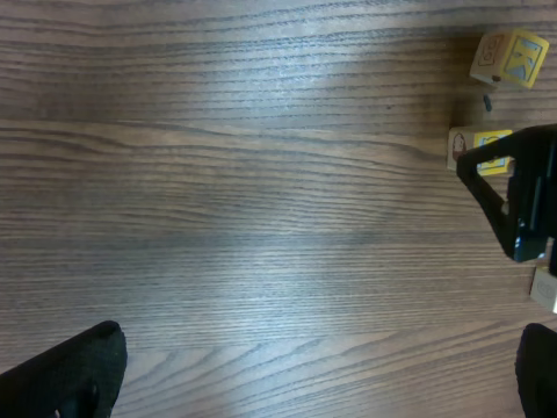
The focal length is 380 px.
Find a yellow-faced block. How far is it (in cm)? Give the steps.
Pixel: (512, 51)
Endpoints: (480, 46), (539, 69)
Size in the image = √((539 - 480)² + (69 - 46)²) = 63 px
True size ≈ 4.1 cm
Distance from the camera = focal length · true size / size in the image = 380 · 4.1 / 63 = 24.7 cm
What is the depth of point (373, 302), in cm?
30.6
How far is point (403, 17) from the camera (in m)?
0.241
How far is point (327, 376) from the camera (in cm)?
31.8
